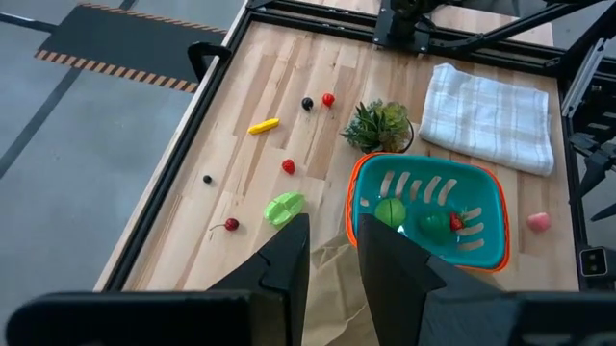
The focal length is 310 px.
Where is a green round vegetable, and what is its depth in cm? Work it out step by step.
Pixel: (390, 212)
Edge pixels: (378, 205), (404, 217)
Span in pixels = √((404 - 378)² + (217 - 205)²) = 29 px
Actual span ≈ 4.8 cm
Distance from the camera = focal length × actual span / span in pixels = 310 × 4.8 / 29 = 51.3 cm
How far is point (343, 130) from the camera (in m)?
0.641
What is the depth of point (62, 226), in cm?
144.6
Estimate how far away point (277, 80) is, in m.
0.695
